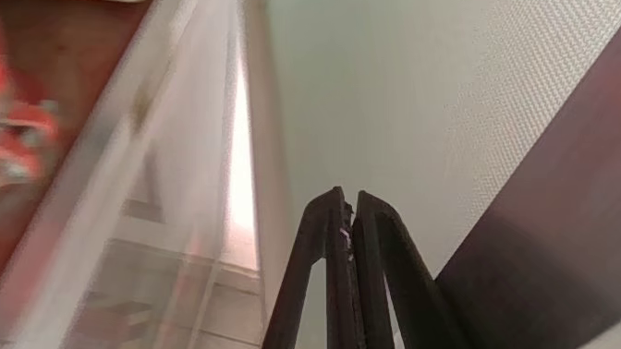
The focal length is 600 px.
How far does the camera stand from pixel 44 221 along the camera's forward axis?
0.37 metres

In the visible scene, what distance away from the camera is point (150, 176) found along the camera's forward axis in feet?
1.72

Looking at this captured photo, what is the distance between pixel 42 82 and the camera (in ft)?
1.43

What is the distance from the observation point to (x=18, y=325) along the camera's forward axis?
329mm
